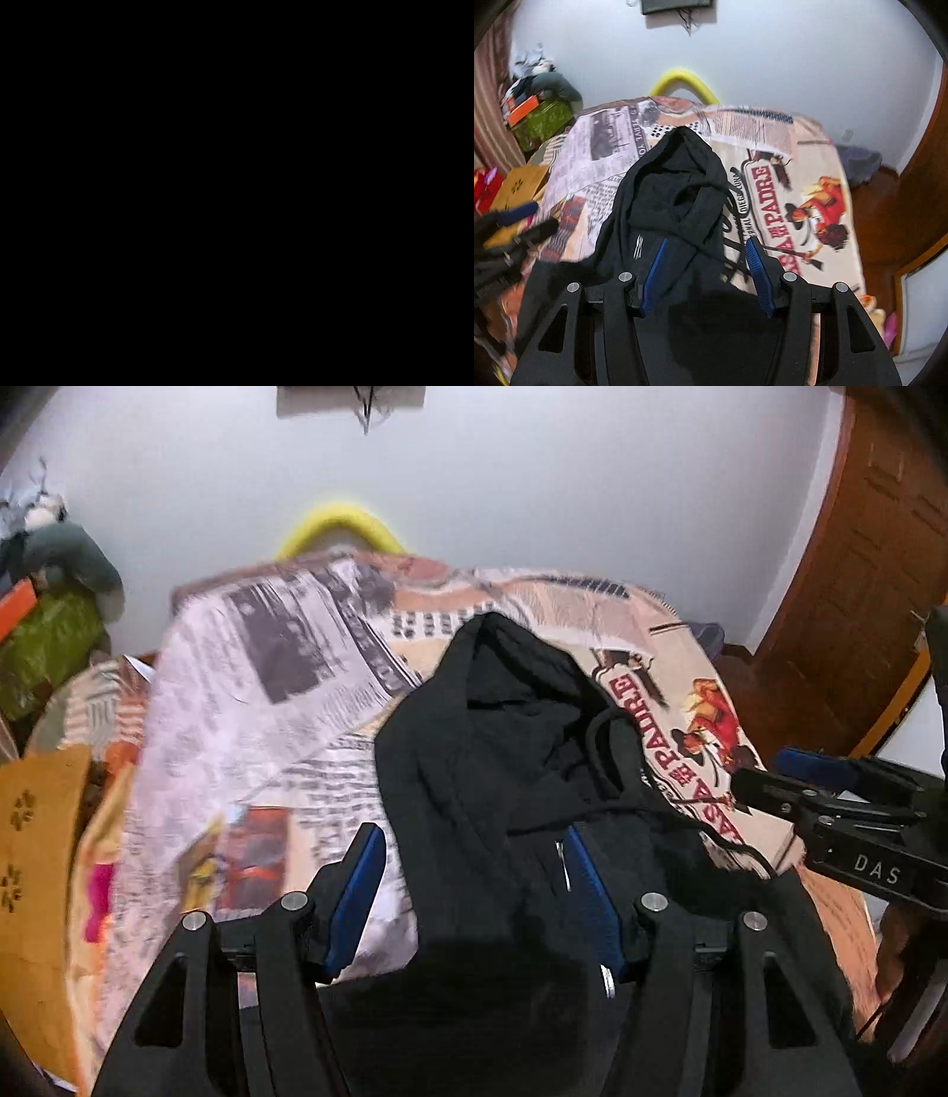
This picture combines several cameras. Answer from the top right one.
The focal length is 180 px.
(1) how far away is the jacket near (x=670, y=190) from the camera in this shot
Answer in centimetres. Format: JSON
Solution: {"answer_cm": 28.1}
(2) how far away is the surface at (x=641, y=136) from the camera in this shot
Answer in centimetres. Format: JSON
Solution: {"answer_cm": 40.7}
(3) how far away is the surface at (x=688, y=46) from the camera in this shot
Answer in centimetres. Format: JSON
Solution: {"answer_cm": 78.9}
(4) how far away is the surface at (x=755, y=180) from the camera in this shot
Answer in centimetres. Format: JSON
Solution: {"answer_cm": 34.7}
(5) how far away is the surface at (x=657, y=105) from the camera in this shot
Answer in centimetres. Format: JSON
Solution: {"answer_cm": 44.8}
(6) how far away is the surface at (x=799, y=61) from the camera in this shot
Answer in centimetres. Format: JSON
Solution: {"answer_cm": 73.6}
